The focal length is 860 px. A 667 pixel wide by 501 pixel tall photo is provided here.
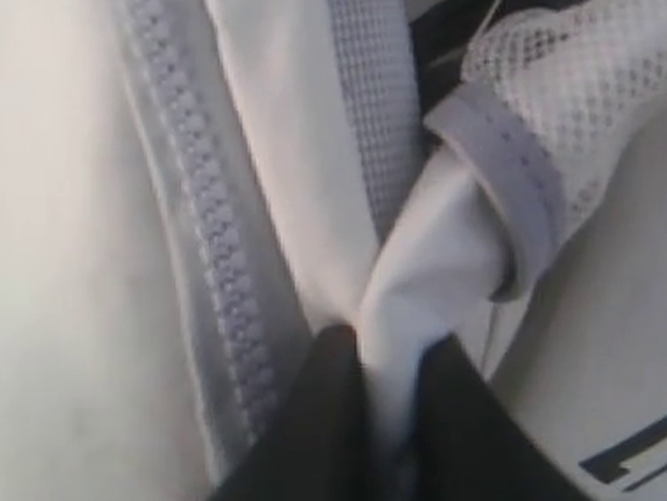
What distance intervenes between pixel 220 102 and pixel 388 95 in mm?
23

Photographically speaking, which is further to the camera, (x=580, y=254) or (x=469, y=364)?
(x=580, y=254)

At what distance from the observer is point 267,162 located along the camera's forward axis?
0.371 feet

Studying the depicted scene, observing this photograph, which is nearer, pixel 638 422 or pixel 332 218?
pixel 332 218

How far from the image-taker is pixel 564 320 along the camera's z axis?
20.0cm

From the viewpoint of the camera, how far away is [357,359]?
0.350 feet

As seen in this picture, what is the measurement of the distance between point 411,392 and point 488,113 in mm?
36

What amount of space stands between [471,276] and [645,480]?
0.403 feet

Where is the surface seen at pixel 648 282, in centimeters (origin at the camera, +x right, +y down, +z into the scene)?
(7.2, 0.7, 19.7)

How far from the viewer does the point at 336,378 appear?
102mm

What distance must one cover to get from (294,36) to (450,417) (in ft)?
0.173

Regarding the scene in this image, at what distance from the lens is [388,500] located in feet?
0.350

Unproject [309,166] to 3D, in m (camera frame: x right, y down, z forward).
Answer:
(-0.003, -0.011, 0.112)

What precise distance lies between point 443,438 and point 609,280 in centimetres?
12.0

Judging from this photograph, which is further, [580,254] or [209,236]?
[580,254]

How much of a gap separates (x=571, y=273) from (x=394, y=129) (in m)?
0.096

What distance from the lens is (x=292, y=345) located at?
118 mm

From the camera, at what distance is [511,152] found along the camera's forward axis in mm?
107

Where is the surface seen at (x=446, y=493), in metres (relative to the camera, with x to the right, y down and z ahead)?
(0.010, 0.022, 0.079)

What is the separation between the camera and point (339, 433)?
0.301ft

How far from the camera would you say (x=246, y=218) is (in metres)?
0.116
